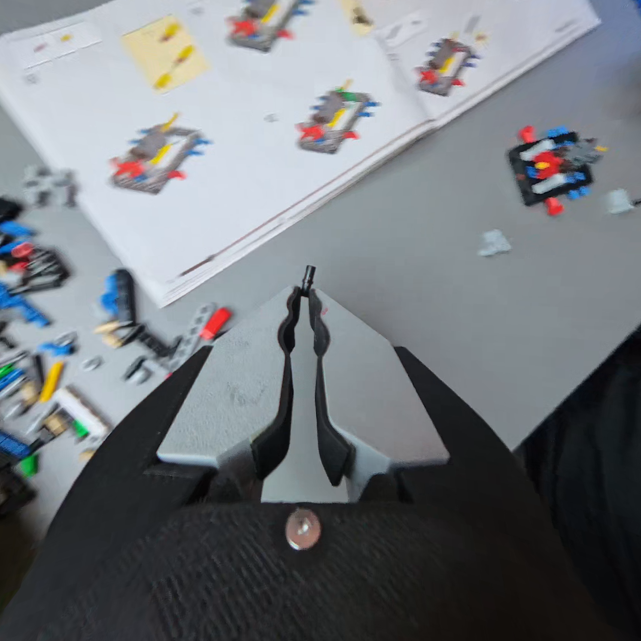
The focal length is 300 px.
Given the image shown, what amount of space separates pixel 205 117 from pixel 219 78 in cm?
3.2

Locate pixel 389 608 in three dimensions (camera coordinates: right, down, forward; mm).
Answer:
(9, 40, 43)

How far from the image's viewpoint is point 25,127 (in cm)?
18.2

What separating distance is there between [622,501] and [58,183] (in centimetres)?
55.3

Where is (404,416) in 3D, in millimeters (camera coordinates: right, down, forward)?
(20, 23, 75)

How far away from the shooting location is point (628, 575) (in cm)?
30.9

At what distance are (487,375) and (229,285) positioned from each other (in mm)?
228

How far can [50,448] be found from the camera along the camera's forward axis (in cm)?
17.5

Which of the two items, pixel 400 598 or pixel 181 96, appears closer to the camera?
pixel 400 598

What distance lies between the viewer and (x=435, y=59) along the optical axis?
10.69 inches

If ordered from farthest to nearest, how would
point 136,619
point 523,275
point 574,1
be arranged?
point 574,1
point 523,275
point 136,619

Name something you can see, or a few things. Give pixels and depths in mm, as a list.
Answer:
- small black pin [309,276]: 151 mm

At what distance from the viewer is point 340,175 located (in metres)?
0.23

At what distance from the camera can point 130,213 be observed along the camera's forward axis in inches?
7.72

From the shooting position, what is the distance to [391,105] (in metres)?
0.24

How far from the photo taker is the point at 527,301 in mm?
287

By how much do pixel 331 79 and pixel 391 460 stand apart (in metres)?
0.28

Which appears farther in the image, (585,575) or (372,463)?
(585,575)
